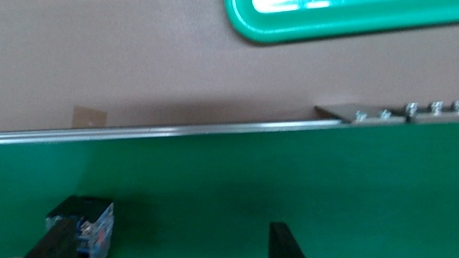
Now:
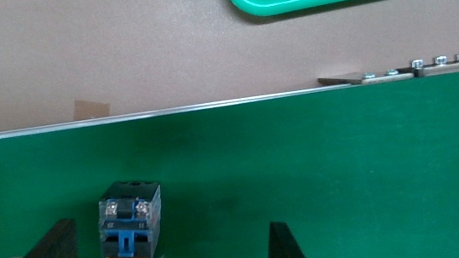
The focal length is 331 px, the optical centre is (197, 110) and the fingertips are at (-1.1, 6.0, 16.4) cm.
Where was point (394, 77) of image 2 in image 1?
[386, 121]
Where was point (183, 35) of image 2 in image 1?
[184, 51]
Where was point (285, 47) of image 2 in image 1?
[284, 72]
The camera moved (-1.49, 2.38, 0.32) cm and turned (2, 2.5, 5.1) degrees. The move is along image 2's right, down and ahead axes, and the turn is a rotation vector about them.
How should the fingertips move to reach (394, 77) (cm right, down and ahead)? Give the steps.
Same point in image 1: (386, 121)
Lens distortion: small
Corrected for the turn = (386, 121) rotated by (-2, -2.5, -5.1) degrees = (368, 116)
Disparity in y = 116 - 77 = 39 px
Pixels from centre = 116 - 110 = 6 px
Depth = (focal length * move down - pixels from centre * move ahead) / disparity = (331 * 2.38 - 6 * 0.32) / 39 = (787.78 - 1.92) / 39 = 785.86 / 39 = 20.2 cm
Right of the camera ≈ 12.2 cm
Down from the camera ≈ -2.0 cm
From the fingertips = (right, down, depth) - fingertips = (12.2, -2.0, 20.2) - (-1.1, 6.0, 16.4) = (13.3, -8.0, 3.8) cm
Would the fingertips close on that exact spot? no
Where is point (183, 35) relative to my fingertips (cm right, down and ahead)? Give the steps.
Same point in image 1: (184, 51)
Lens distortion: small
Corrected for the turn = (184, 51) rotated by (-2, -2.5, -5.1) degrees = (165, 65)
Disparity in y = 65 - 35 = 30 px
Pixels from centre = 65 - 110 = -45 px
Depth = (focal length * move down - pixels from centre * move ahead) / disparity = (331 * 2.38 - (-45) * 0.32) / 30 = (787.78 - (-14.4)) / 30 = 802.18 / 30 = 26.7 cm
Right of the camera = (x - centre x) * depth / focal length = (183 - 197) * 26.7 / 331 = -1.1 cm
Down from the camera = (y - centre y) * depth / focal length = (35 - 110) * 26.7 / 331 = -6.0 cm
From the fingertips = (right, down, depth) - fingertips = (-1.1, -6.0, 26.7) - (-1.1, 6.0, 16.4) = (0.0, -12.0, 10.3) cm
Would the fingertips close on that exact spot? no
